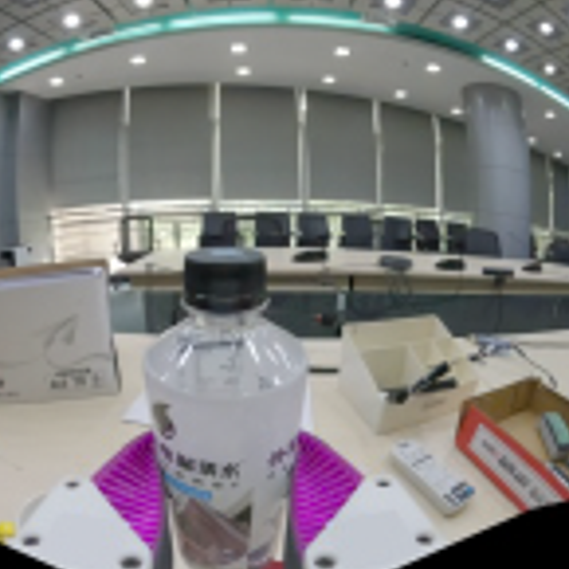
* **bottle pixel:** (225, 410)
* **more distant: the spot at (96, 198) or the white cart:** white cart not visible
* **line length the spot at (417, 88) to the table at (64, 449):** 18.6 ft
